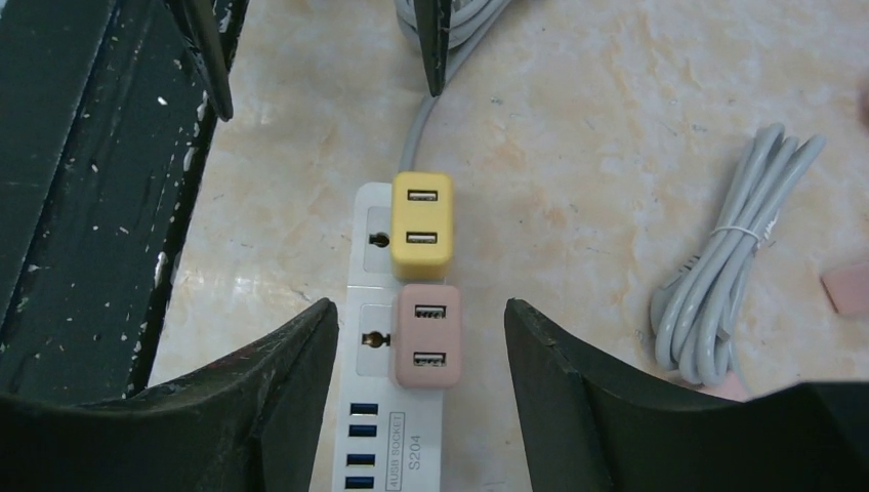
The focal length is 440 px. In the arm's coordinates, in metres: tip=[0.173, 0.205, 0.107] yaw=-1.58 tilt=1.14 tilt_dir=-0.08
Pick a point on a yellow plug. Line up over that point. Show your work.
Yellow plug: at (420, 243)
Going straight down, the gripper lands at: (414, 317)
Error right in the image ≈ 0.002 m
Error up in the image ≈ 0.029 m
Image right, in the arm's axes = (cos(yaw), sin(yaw)) = (cos(-1.58), sin(-1.58)) = (-0.009, -1.000)
Image up, in the arm's axes = (-sin(yaw), cos(yaw)) = (1.000, -0.009)
Move = error right × image right + error up × image up = 0.002 × (-0.009, -1.000) + 0.029 × (1.000, -0.009) = (0.029, -0.002) m
New position = tip + move = (0.173, 0.205) + (0.029, -0.002) = (0.202, 0.203) m
Distance to move = √(0.029² + (-0.002)²) = 0.029 m
Already lined up (within 0.02 m)? 0.029 ≥ 0.02, so no
